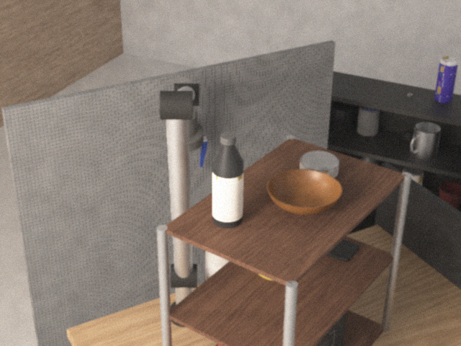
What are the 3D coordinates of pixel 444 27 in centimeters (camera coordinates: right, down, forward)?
(125.3, -85.2, 462.9)

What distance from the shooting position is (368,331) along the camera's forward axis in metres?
1.941

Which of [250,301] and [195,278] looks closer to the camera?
[250,301]

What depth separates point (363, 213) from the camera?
1606mm

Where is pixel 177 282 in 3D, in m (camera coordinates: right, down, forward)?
(-0.128, 0.265, 1.901)

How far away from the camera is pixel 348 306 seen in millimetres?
1691

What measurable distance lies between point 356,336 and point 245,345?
1.462ft

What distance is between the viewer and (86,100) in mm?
2042

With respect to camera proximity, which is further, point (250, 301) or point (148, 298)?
point (148, 298)

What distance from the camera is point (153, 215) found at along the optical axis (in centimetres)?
231.7

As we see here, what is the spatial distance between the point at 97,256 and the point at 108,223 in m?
0.112

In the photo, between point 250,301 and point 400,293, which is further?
point 400,293

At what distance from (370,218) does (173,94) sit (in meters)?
1.767

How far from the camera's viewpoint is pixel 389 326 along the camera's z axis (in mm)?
1951

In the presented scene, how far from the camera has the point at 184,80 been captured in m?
2.163

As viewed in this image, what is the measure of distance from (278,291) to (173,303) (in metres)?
0.366

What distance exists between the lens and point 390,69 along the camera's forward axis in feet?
16.066
